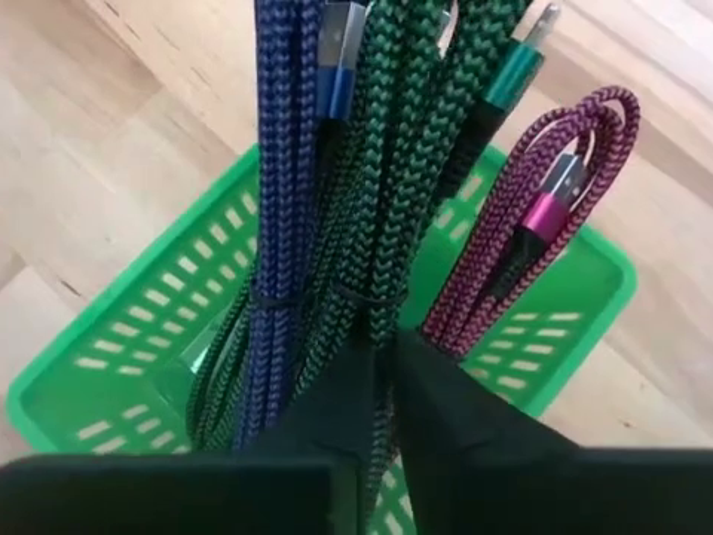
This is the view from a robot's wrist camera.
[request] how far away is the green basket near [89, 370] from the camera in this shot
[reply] 14.2 centimetres
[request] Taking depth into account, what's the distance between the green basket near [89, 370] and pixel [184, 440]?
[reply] 4.8 centimetres
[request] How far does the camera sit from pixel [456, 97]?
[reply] 9.1 centimetres
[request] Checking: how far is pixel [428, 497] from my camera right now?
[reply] 7.8 centimetres
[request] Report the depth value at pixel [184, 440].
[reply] 17.3 centimetres
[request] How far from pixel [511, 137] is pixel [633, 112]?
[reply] 8.8 centimetres
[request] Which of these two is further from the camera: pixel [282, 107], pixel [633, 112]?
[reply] pixel [633, 112]
